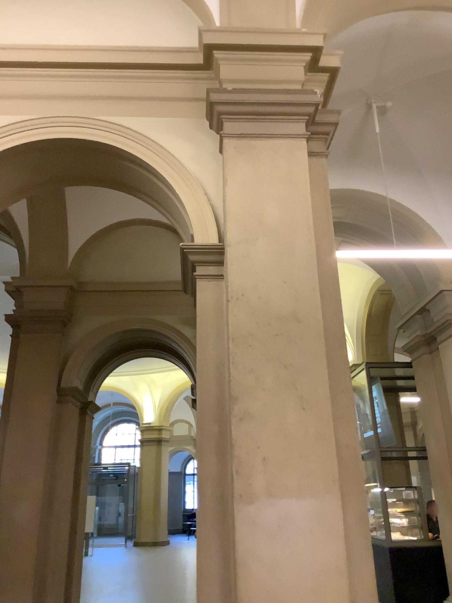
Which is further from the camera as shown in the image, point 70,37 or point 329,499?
point 70,37

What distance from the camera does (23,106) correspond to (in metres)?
3.51

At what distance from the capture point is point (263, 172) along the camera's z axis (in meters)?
3.17

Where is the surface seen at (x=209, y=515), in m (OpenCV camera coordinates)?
(-0.08, 1.14, 2.56)

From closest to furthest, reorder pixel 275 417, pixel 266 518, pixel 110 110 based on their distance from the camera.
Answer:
pixel 266 518 < pixel 275 417 < pixel 110 110

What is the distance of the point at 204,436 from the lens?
8.80 feet

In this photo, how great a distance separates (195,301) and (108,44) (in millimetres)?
2080

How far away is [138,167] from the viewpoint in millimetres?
3490

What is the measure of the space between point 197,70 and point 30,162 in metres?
1.37

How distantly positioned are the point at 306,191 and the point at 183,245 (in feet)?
2.78

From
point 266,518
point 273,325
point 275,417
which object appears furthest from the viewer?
point 273,325

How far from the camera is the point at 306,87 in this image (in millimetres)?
3459

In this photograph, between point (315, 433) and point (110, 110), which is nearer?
point (315, 433)

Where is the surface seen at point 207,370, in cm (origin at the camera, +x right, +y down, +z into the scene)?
(-10, 42, 280)

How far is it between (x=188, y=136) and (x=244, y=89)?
0.50 meters

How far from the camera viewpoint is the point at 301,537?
7.75 ft

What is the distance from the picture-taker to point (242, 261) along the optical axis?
9.61 ft

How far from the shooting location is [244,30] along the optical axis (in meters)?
3.54

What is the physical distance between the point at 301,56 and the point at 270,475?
2785 millimetres

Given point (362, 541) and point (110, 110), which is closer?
point (362, 541)

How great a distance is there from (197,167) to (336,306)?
4.32 feet

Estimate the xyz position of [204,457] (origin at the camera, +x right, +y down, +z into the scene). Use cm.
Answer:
(-11, 86, 264)

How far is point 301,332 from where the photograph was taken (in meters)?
2.78
